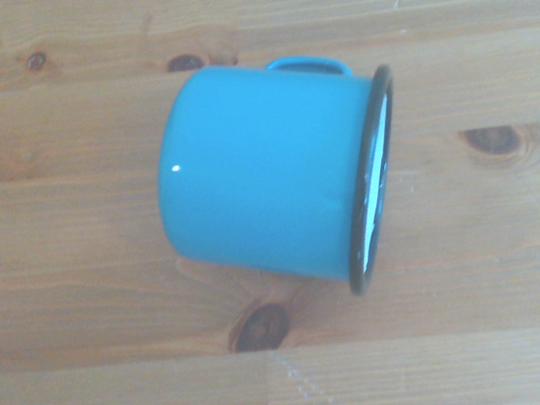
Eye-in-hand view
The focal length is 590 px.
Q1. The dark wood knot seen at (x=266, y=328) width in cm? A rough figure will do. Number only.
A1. 2

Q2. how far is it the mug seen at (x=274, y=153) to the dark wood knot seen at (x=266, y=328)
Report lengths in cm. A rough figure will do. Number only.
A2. 11

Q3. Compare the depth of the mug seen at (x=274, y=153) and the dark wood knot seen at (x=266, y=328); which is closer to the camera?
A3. mug

